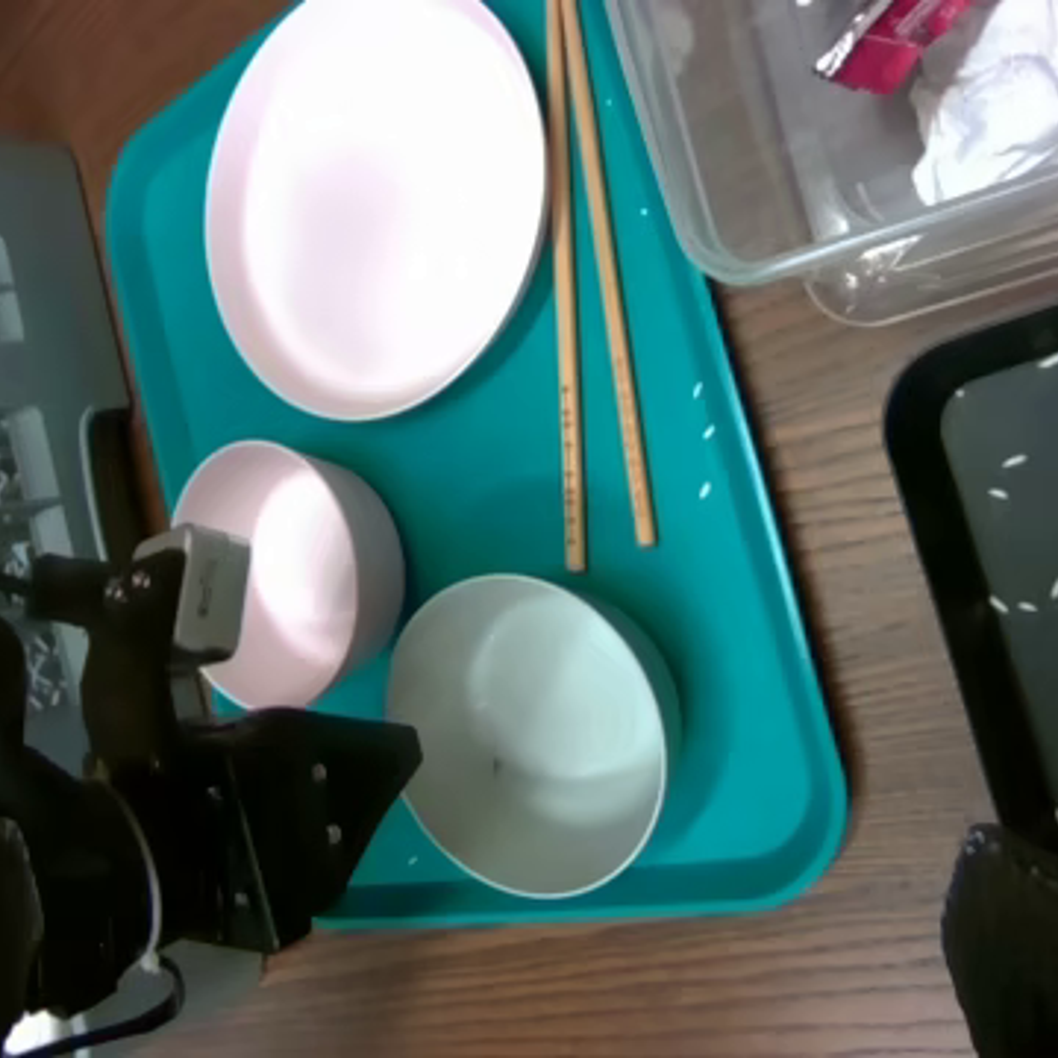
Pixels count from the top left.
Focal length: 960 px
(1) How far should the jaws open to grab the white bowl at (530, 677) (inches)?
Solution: Approx. 4.3 inches.
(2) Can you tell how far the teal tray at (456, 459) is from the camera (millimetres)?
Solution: Approx. 410 millimetres.
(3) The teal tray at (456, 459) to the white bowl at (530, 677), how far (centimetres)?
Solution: Approx. 9.7 centimetres.
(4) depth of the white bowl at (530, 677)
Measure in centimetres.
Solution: Approx. 39.5 centimetres.
